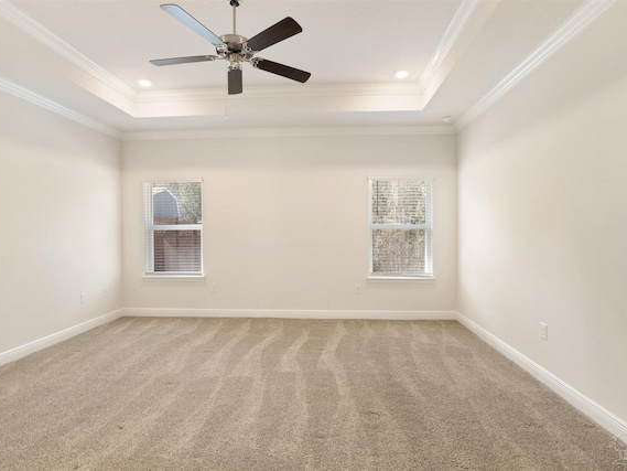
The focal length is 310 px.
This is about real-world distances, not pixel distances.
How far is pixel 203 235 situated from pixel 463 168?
3.60 meters

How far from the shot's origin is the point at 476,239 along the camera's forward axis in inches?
141

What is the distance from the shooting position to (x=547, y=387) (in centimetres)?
235

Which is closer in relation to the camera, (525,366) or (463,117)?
(525,366)

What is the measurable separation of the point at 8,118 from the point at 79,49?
962mm

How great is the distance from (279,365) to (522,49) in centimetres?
326

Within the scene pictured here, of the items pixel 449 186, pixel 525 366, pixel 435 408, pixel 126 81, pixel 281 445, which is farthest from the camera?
pixel 449 186

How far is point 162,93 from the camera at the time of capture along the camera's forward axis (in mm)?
3789

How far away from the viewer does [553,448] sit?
1.71 metres

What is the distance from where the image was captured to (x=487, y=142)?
3.30 metres

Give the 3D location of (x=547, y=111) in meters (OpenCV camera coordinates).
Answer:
(1.81, -0.95, 2.37)

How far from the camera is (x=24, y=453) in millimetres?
1730

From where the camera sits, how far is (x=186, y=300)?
4.43 meters

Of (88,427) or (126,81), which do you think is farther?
(126,81)

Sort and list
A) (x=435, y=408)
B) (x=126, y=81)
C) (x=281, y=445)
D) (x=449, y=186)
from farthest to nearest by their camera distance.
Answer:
1. (x=449, y=186)
2. (x=126, y=81)
3. (x=435, y=408)
4. (x=281, y=445)

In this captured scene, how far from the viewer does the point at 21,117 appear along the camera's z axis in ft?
10.1

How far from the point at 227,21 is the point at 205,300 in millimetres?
3358

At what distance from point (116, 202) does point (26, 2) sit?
2.55 m

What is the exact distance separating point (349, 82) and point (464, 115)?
4.80 feet

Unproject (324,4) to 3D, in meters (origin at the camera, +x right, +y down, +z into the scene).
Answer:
(0.08, -1.69, 2.28)

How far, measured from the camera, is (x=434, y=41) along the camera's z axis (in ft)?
8.84

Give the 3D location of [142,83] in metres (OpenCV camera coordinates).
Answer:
(-1.93, -1.73, 3.56)

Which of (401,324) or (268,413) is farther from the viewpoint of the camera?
(401,324)
